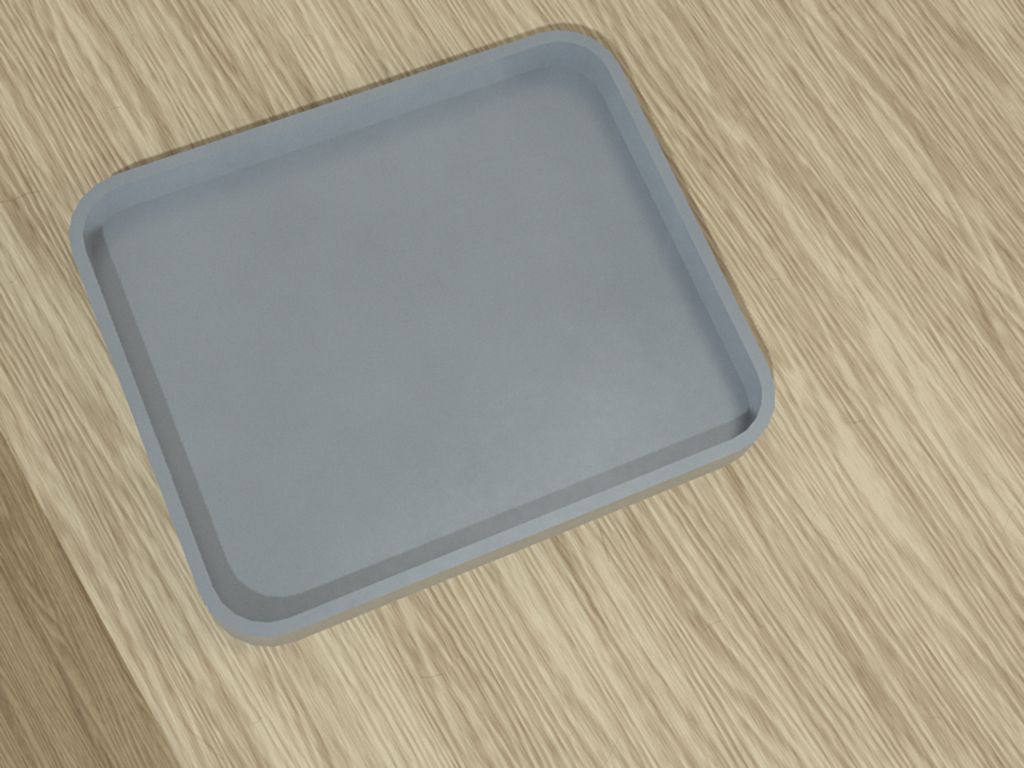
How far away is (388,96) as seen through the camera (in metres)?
0.65

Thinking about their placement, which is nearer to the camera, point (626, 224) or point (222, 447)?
point (222, 447)

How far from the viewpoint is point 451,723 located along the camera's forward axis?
60.0cm

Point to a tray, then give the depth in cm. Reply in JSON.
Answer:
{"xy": [416, 332], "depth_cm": 64.4}

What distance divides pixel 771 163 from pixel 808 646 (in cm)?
21.3

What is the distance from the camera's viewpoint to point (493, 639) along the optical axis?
611mm

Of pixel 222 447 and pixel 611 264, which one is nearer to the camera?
pixel 222 447

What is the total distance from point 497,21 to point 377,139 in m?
0.08

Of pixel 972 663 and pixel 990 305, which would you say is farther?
pixel 990 305

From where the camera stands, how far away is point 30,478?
61.4 centimetres

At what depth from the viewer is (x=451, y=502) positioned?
62.3 cm

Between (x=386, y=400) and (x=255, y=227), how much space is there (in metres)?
0.09

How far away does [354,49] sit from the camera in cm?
68.5

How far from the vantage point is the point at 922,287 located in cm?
67.5

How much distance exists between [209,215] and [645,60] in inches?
8.11

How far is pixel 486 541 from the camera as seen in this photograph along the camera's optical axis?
598mm

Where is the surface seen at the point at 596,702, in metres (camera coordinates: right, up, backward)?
(0.033, -0.124, -0.607)

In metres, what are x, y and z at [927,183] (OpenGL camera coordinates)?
(0.185, 0.089, -0.691)
